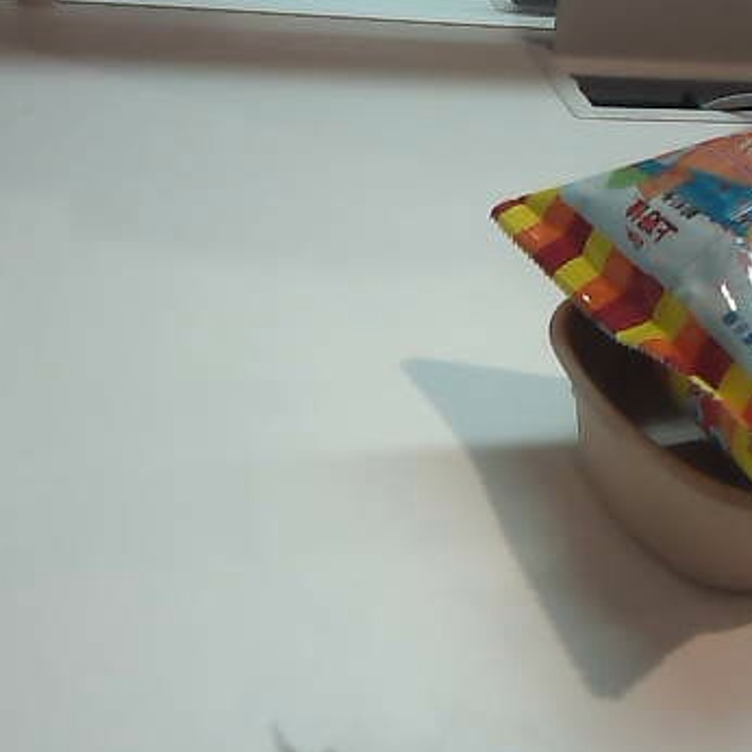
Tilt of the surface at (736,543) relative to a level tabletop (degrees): 71
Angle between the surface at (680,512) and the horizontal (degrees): 69
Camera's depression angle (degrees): 36
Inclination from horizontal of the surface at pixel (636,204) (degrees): 41
